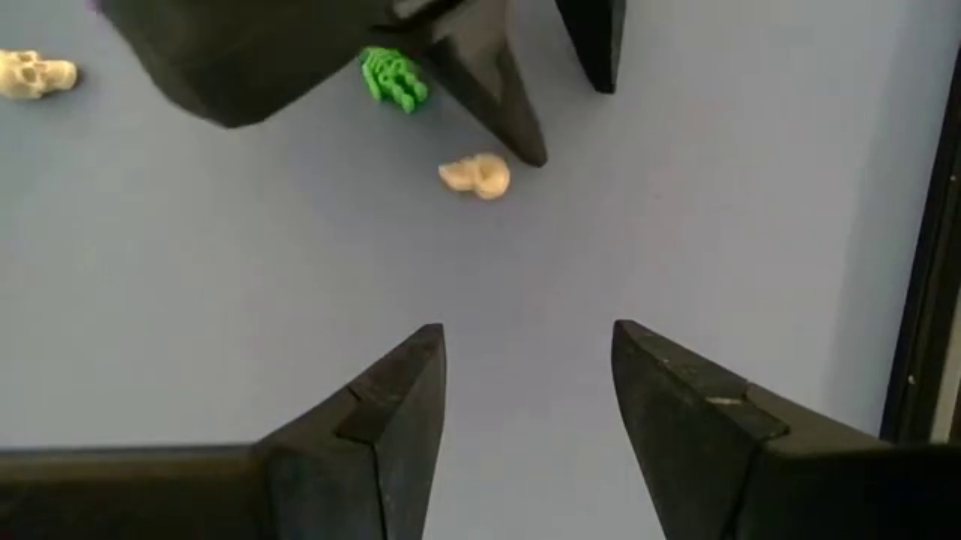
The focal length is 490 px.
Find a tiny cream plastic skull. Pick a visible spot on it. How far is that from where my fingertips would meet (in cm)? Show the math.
Where the fingertips would meet: at (524, 354), depth: about 10.9 cm
Tiny cream plastic skull: at (35, 75), depth: about 16.9 cm
Ahead = object depth - fingertip depth = 16.9 - 10.9 = 6.0 cm
Right of the fingertips: about -16.4 cm
Down from the fingertips: about -8.7 cm
Straight-line distance = sqrt(ahead^2 + right^2 + down^2) = sqrt(6.0^2 + (-16.4)^2 + (-8.7)^2) = 19.5 cm
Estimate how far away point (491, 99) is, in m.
0.15
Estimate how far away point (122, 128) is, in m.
0.17
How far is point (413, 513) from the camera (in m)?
0.08
